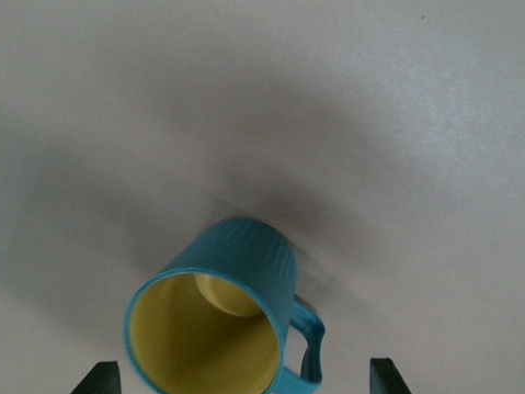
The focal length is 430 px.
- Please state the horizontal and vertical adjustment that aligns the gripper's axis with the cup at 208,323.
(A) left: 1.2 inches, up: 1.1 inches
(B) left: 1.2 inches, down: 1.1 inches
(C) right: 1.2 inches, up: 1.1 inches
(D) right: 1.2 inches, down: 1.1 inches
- (B)
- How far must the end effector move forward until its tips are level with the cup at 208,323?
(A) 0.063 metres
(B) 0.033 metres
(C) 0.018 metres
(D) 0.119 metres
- (D)
